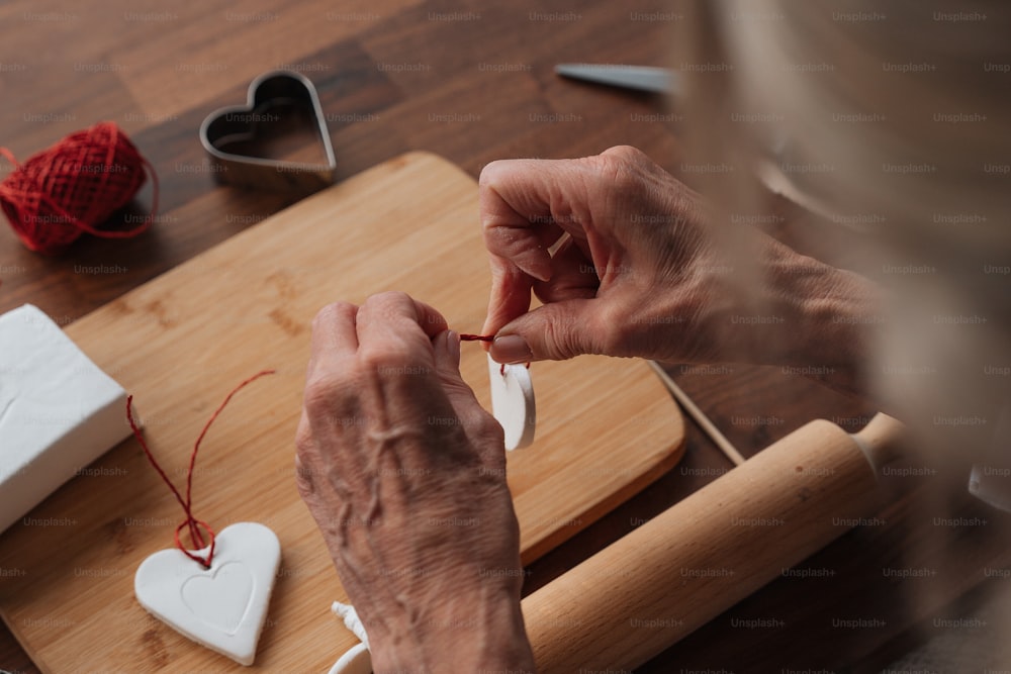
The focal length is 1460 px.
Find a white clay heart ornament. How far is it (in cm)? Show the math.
Position in the image: (215, 589)
Edge pixels: (145, 608), (276, 572)
Size in pixels = sqrt((276 - 145)^2 + (608 - 572)^2) = 136 px
True size ≈ 5.9 cm
Distance = focal length * true size / size in pixels = 1460 * 5.9 / 136 = 63.3 cm
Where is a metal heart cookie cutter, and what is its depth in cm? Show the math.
Position in the image: (270, 136)
Edge pixels: (206, 151), (326, 123)
Size in pixels = sqrt((326 - 206)^2 + (151 - 123)^2) = 123 px
True size ≈ 6.7 cm
Distance = focal length * true size / size in pixels = 1460 * 6.7 / 123 = 79.5 cm
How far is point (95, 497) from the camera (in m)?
0.663
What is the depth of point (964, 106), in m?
0.312
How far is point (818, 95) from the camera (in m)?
0.322
